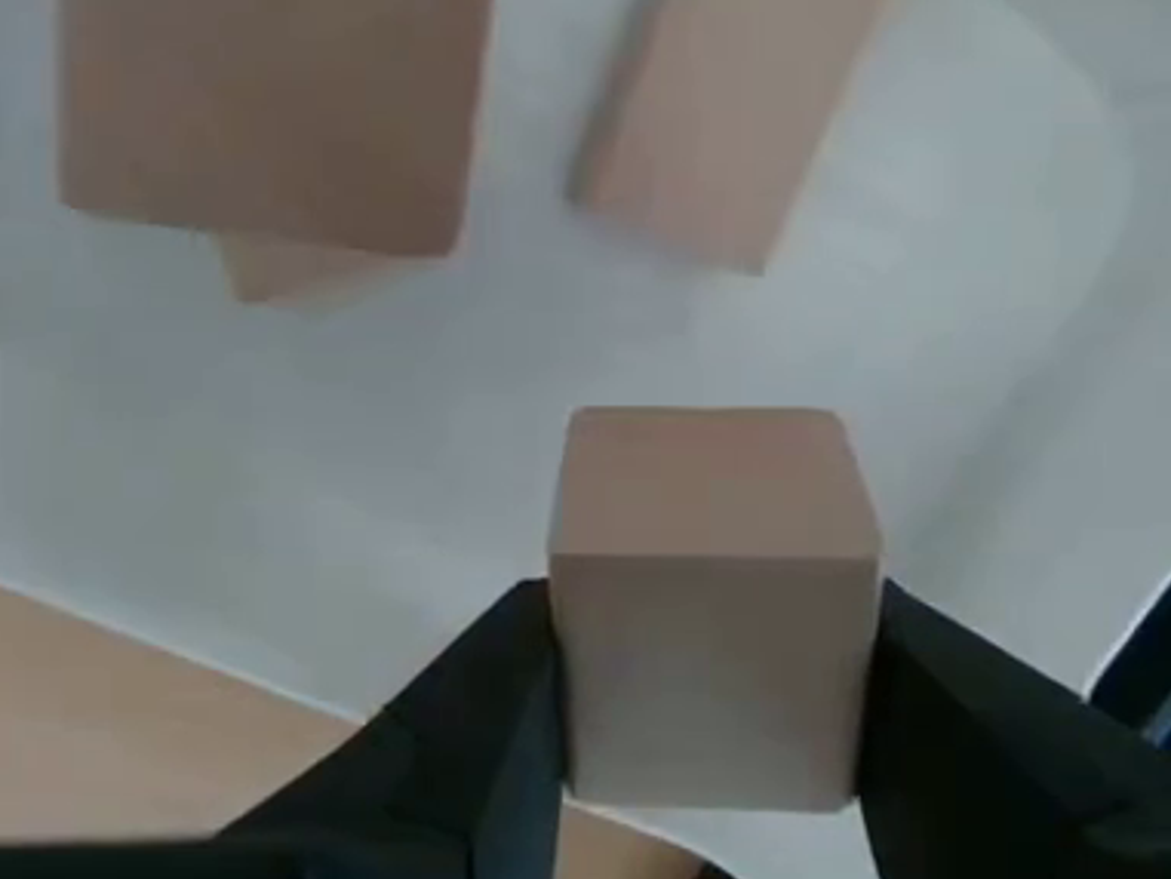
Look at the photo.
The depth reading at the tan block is 8.8 centimetres.
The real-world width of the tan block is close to 2.9 centimetres.
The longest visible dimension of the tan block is 4.2 centimetres.
